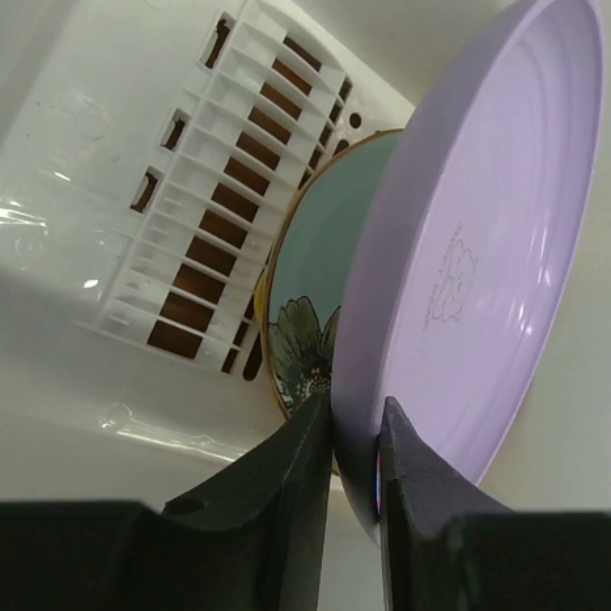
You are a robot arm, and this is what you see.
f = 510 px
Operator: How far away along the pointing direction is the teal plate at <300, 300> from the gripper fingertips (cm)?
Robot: Approximately 8.5 cm.
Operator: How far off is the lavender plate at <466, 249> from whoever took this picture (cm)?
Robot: Estimated at 18.6 cm.
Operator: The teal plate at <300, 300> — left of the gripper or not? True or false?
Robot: true
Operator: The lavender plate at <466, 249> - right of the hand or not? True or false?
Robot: true
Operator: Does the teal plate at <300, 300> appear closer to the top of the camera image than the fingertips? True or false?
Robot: True.
